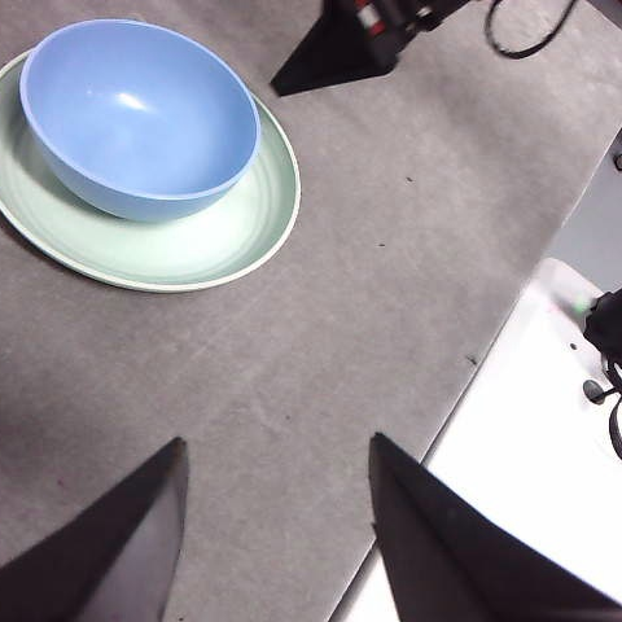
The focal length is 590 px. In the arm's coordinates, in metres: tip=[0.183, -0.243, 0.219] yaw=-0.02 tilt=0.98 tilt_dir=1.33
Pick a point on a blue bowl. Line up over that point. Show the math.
Blue bowl: at (145, 123)
Going straight down, the gripper lands at: (157, 594)
Gap right in the image ≈ -0.044 m
Gap up in the image ≈ 0.286 m
Image right, in the arm's axes = (cos(yaw), sin(yaw)) = (cos(-0.02), sin(-0.02)) = (1.000, -0.020)
Image up, in the arm's axes = (-sin(yaw), cos(yaw)) = (0.020, 1.000)
Move = gap right × image right + gap up × image up = -0.044 × (1.000, -0.020) + 0.286 × (0.020, 1.000) = (-0.038, 0.287) m
New position = tip + move = (0.183, -0.243) + (-0.038, 0.287) = (0.145, 0.044) m
Distance to move = √((-0.038)² + 0.287²) = 0.290 m
Already lined up (within 0.02 m)? 0.290 ≥ 0.02, so no
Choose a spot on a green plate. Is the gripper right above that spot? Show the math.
Green plate: at (206, 249)
Going straight down, the gripper lands at: (157, 594)
Gap right in the image ≈ 0.007 m
Gap up in the image ≈ 0.200 m
Image right, in the arm's axes = (cos(yaw), sin(yaw)) = (cos(-0.02), sin(-0.02)) = (1.000, -0.020)
Image up, in the arm's axes = (-sin(yaw), cos(yaw)) = (0.020, 1.000)
Move = gap right × image right + gap up × image up = 0.007 × (1.000, -0.020) + 0.200 × (0.020, 1.000) = (0.011, 0.200) m
New position = tip + move = (0.183, -0.243) + (0.011, 0.200) = (0.194, -0.043) m
Distance to move = √(0.011² + 0.200²) = 0.200 m
Lined up (within 0.02 m)? 0.200 ≥ 0.02, so no
